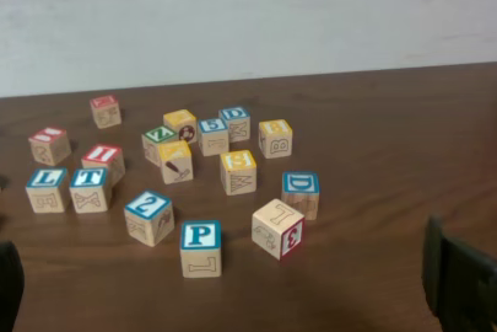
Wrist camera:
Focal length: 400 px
- the pale wooden cube at [279, 220]_width: 42 millimeters.
- the pale wooden cube at [279, 220] depth estimate: 309 millimeters.
